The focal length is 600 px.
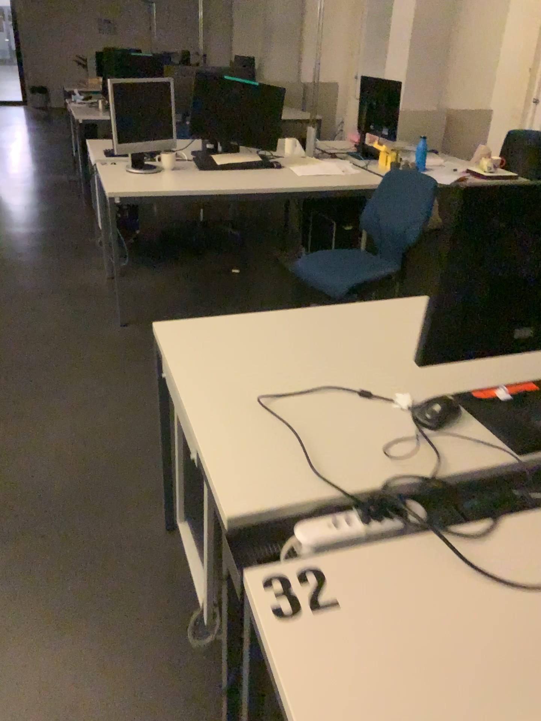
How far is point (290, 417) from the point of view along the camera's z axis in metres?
1.26

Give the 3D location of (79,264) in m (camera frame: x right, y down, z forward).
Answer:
(-1.33, -0.61, 4.19)

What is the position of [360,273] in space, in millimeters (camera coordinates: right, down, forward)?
(458, -399, 3020)

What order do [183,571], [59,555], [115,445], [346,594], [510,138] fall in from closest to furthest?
[346,594] → [183,571] → [59,555] → [115,445] → [510,138]

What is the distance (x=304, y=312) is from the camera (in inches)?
68.3

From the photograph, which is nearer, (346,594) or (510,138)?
(346,594)

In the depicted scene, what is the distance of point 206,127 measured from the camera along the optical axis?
3.60 m

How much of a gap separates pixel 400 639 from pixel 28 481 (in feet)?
5.61

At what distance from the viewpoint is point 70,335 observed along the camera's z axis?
10.5 ft

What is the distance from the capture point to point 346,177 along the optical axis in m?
3.57

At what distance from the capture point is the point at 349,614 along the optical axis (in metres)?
0.83

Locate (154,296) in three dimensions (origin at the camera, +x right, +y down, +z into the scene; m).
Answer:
(-0.71, -0.35, 3.72)

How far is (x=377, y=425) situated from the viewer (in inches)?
49.1

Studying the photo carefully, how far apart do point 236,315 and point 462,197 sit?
832 millimetres

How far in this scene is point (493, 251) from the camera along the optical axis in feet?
3.50

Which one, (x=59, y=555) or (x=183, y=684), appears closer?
(x=183, y=684)

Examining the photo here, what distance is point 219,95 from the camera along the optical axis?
356 centimetres

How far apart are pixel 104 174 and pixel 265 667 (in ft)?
10.0

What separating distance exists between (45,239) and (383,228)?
2754 millimetres

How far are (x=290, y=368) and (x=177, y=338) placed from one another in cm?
32

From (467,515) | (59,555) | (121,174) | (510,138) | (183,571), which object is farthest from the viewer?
(510,138)

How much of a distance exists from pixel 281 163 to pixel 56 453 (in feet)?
7.69

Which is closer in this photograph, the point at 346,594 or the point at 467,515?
the point at 346,594
